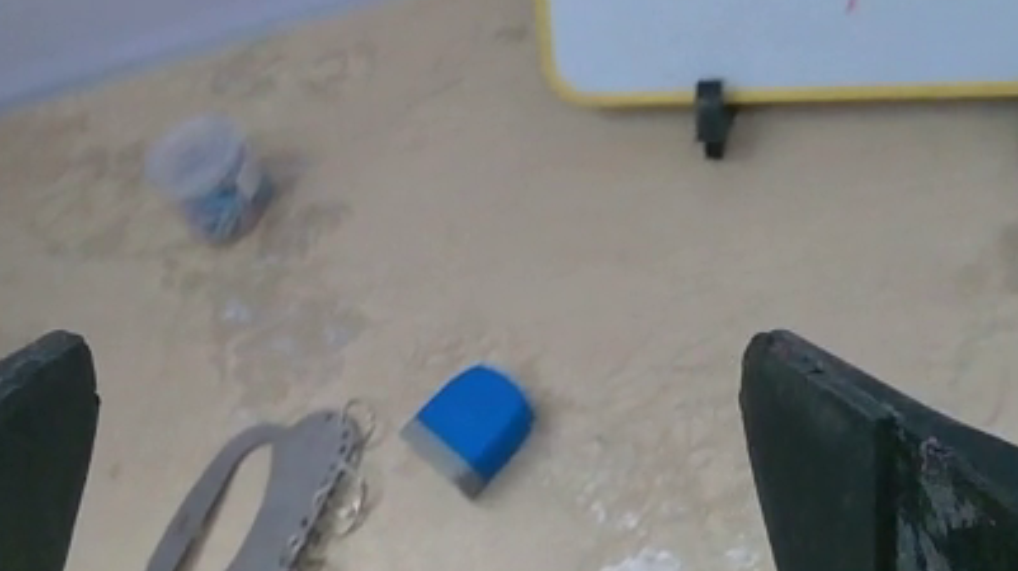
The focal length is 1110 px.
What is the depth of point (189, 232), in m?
0.678
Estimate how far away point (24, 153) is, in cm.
80.2
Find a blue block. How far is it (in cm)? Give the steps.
Location: (465, 432)
Endpoints: (436, 466), (511, 384)
Span in the image = sqrt((511 - 436)**2 + (466 - 384)**2) = 111 px
Actual span ~ 5.0 cm
Distance from the camera = focal length * actual span / span in the image = 1110 * 5.0 / 111 = 50.0 cm
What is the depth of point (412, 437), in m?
0.504
